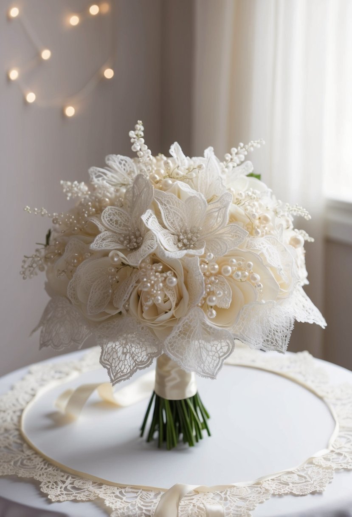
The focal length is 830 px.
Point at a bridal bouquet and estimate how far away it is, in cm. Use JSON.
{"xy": [173, 271], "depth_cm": 69.0}
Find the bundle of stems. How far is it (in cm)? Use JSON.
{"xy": [176, 421], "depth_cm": 78.5}
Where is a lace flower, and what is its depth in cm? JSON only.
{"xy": [193, 225], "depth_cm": 70.6}
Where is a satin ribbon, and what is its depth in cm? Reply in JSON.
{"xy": [107, 394], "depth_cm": 85.2}
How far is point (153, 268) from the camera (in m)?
0.689
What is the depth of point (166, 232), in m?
0.696
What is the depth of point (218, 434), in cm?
79.0
